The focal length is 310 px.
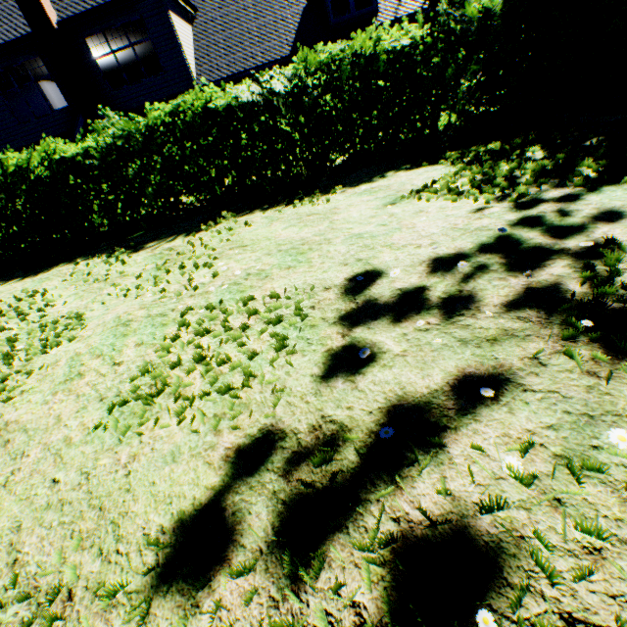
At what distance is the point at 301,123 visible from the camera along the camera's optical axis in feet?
23.7

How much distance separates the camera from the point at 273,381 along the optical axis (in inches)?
88.3

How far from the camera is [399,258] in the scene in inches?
121

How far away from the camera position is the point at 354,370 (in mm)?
2072

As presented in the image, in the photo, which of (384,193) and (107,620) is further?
(384,193)

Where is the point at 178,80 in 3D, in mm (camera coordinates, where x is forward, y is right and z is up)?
(14406, -6190, 10692)

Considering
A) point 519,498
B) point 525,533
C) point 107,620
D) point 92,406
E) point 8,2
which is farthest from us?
point 8,2

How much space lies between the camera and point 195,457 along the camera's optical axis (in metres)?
1.94

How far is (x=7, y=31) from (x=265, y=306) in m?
20.6

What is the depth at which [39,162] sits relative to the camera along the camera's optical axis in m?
7.52

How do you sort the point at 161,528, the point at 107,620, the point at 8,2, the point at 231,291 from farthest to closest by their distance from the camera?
1. the point at 8,2
2. the point at 231,291
3. the point at 161,528
4. the point at 107,620

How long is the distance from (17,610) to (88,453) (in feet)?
2.85

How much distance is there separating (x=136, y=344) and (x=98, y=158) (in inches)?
254

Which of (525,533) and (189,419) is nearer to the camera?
(525,533)

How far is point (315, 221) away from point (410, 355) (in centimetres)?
325

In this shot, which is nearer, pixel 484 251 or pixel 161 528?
pixel 161 528

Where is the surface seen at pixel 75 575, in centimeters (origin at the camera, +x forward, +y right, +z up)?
(154, -116, -128)

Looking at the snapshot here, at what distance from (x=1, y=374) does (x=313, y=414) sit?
12.6ft

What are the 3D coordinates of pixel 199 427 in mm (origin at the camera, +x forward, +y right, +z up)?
(2127, -774, -774)

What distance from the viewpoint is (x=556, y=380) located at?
61.7 inches

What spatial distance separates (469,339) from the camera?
1.98 m

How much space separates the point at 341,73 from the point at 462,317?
6.38 meters

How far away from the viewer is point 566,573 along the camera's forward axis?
1023 millimetres
